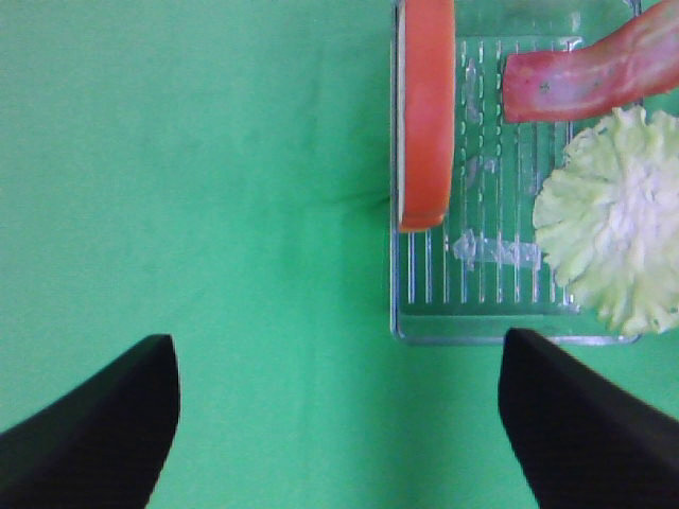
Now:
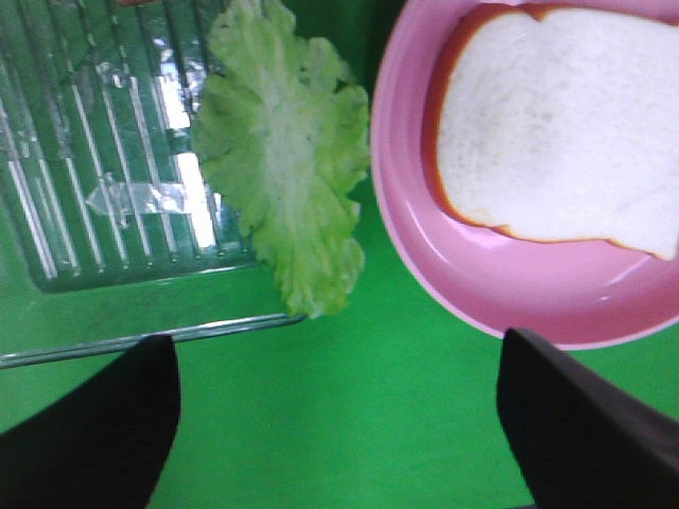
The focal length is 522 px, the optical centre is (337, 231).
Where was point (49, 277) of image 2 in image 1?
[409, 302]
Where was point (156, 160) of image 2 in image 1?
[504, 224]
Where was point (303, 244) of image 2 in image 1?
[660, 273]
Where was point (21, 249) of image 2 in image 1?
[396, 276]
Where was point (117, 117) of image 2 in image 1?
[485, 191]
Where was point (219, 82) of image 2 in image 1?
[564, 173]
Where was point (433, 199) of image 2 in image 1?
out of view
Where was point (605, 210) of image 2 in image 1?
out of view
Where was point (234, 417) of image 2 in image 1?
hidden
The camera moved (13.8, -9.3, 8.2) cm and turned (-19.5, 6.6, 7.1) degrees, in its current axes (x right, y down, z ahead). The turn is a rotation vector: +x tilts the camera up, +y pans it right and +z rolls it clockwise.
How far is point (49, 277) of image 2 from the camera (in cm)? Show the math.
In image 1: (409, 302)
Lens distortion: small
Without the rotation = (409, 302) rotated by (19.5, -6.6, -7.1) degrees = (346, 117)
Parallax in x = 346 - 49 = 297 px
Pixels from centre = 346 - 337 = 9 px
Depth = (focal length * move right - pixels from centre * move ahead) / parallax = (522 * 13.8 - 9 * 8.2) / 297 = (7203.6 - 73.8) / 297 = 7129.8 / 297 = 24.0 cm
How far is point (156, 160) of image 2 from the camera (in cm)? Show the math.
In image 1: (504, 224)
Lens distortion: small
Without the rotation = (504, 224) rotated by (19.5, -6.6, -7.1) degrees = (435, 23)
Parallax in x = 435 - 156 = 279 px
Pixels from centre = 435 - 337 = 98 px
Depth = (focal length * move right - pixels from centre * move ahead) / parallax = (522 * 13.8 - 98 * 8.2) / 279 = (7203.6 - 803.6) / 279 = 6400 / 279 = 22.9 cm
